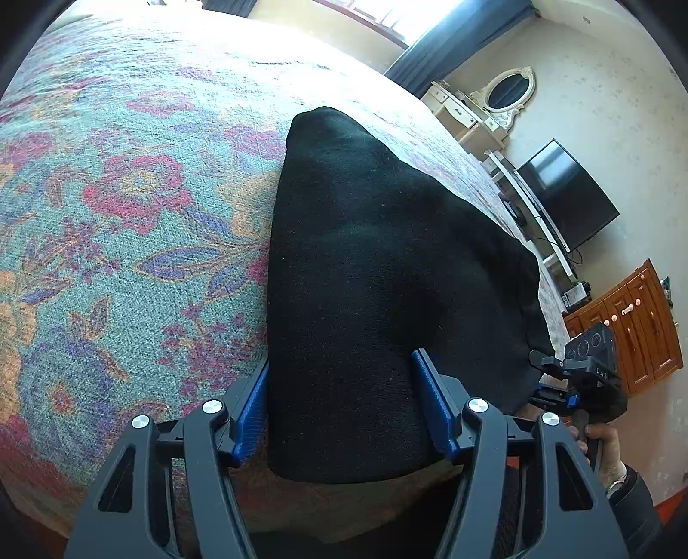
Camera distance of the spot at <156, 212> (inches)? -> Close to 4.5 in.
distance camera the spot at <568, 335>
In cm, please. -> About 57.7 cm from the camera.
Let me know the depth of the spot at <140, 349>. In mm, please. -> Somewhere near 83 mm.
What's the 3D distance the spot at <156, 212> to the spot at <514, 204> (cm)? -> My estimate is 216.7 cm.
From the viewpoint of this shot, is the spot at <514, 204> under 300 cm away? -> yes
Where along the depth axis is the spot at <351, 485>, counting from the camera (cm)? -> 11.1 cm or so.
